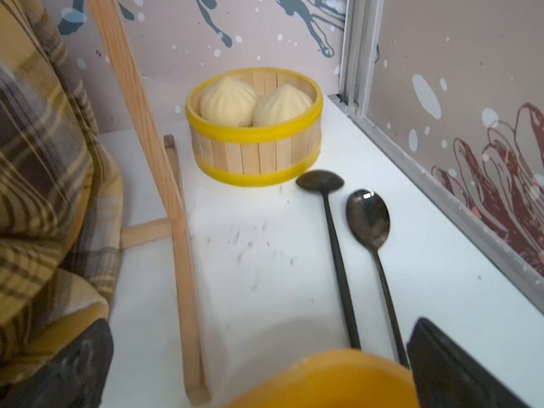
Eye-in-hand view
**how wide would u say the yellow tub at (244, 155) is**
5 inches.

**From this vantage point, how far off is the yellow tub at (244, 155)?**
12 inches.

